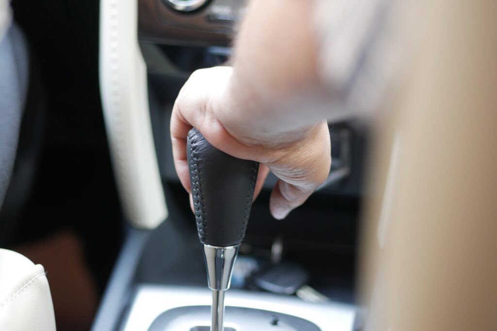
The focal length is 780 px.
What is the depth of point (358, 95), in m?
0.340
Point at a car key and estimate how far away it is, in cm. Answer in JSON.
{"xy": [288, 281], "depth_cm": 79.3}
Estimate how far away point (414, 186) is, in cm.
31.0
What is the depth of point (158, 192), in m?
0.822
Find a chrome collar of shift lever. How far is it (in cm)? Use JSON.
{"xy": [220, 265], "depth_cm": 52.9}
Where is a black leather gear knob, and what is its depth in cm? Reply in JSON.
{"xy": [219, 191], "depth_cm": 49.8}
